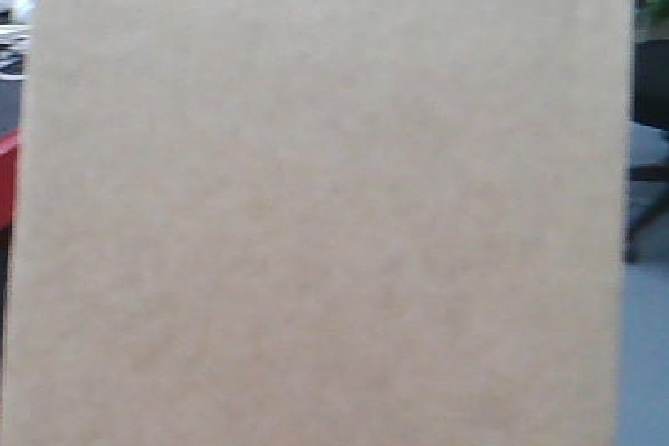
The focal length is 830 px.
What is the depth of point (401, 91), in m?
0.074
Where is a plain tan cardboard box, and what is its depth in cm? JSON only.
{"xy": [309, 403], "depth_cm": 7.3}
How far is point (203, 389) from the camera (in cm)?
7.3
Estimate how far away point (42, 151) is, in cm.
7.5
